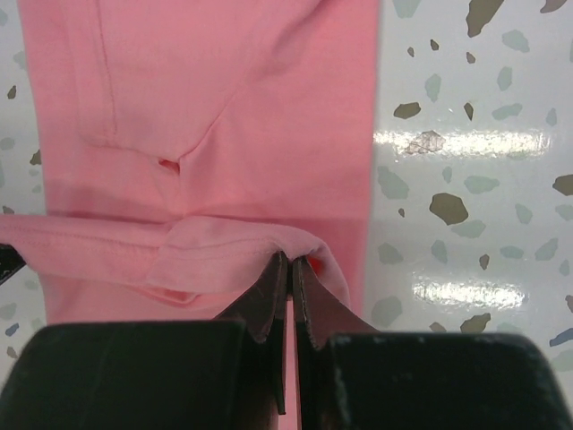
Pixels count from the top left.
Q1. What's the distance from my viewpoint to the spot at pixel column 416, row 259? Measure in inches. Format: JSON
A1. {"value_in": 7.9}

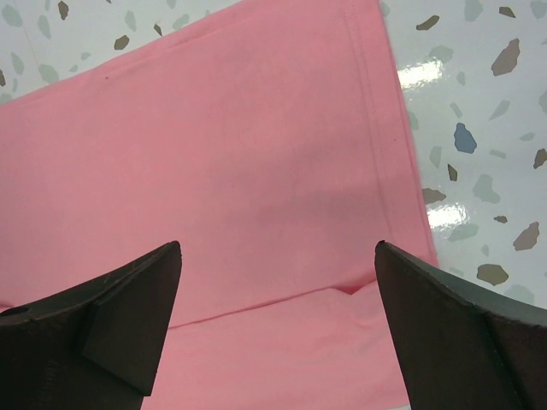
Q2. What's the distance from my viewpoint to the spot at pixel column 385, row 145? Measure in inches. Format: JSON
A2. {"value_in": 9.2}

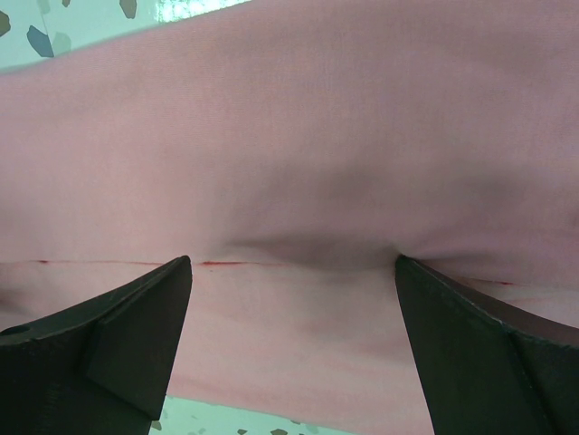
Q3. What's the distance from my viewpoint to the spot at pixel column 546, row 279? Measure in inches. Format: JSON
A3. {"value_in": 5.2}

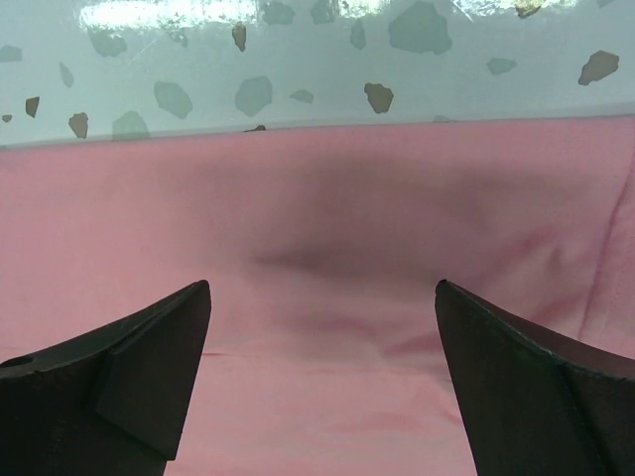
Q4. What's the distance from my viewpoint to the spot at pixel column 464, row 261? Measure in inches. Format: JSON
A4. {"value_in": 6.1}

